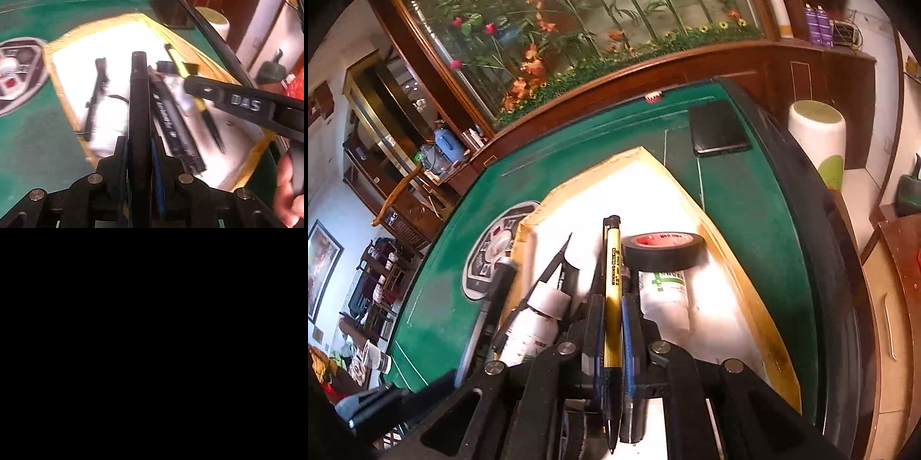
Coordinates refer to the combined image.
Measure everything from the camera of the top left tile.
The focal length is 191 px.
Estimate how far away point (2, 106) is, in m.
0.22
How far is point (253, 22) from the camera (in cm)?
132.1
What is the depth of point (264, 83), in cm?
108.2
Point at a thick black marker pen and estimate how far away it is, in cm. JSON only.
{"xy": [138, 114], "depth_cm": 12.9}
